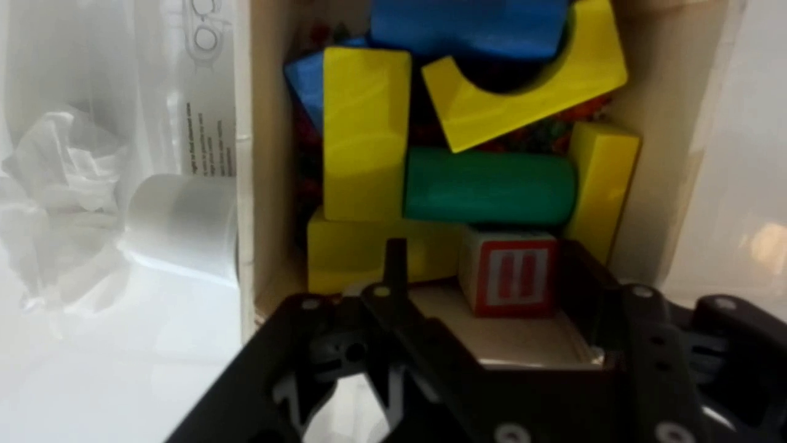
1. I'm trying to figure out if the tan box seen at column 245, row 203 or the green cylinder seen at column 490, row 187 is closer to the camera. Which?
The tan box
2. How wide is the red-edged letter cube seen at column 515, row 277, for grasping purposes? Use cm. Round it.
3 cm
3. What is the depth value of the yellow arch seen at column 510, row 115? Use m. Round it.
0.15 m
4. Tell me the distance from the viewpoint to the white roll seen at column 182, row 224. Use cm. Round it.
16 cm
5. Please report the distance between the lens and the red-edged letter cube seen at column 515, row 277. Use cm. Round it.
16 cm
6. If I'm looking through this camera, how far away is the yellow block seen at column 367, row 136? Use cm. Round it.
15 cm
